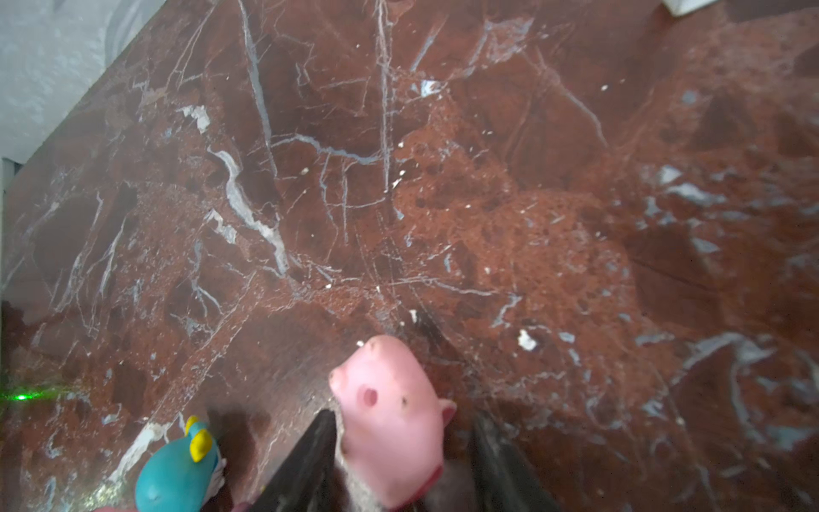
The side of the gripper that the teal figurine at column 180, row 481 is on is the left.
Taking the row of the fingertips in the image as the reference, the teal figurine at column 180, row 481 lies below it.
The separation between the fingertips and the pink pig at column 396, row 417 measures 0.4 in.
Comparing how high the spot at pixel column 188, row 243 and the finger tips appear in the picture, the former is higher.
